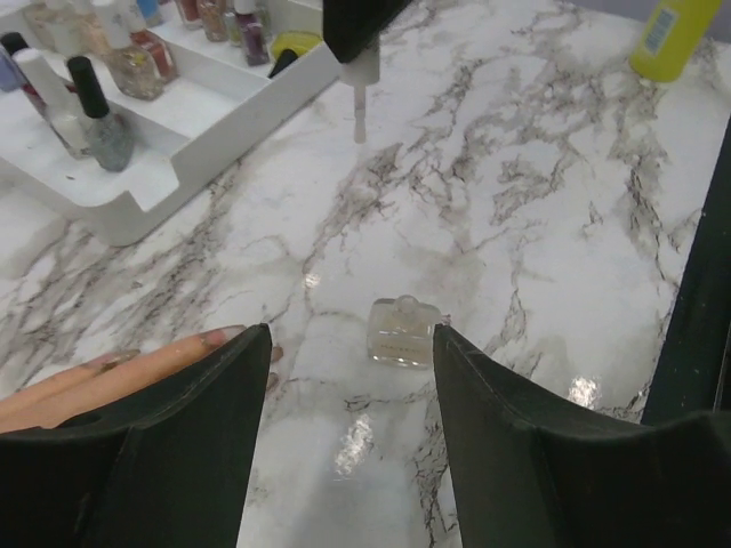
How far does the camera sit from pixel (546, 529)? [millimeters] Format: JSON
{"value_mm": 59}

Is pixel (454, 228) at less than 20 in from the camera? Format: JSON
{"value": true}

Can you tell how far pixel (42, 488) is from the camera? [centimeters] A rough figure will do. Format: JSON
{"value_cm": 5}

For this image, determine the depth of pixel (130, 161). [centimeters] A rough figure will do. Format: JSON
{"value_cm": 32}

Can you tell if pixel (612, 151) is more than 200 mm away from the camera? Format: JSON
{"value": true}

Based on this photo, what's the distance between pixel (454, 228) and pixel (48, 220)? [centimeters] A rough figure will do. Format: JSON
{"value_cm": 27}

